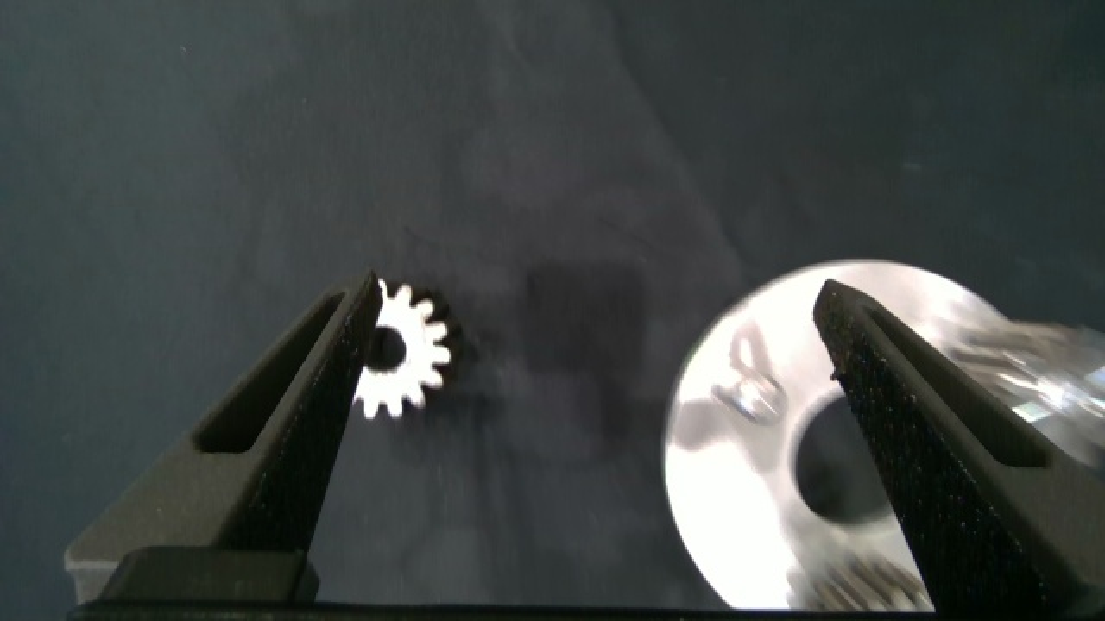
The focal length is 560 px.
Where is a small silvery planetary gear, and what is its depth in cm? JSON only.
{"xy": [389, 387], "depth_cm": 17.9}
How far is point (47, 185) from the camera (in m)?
0.192
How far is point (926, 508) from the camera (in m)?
0.087
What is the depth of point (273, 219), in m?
0.194
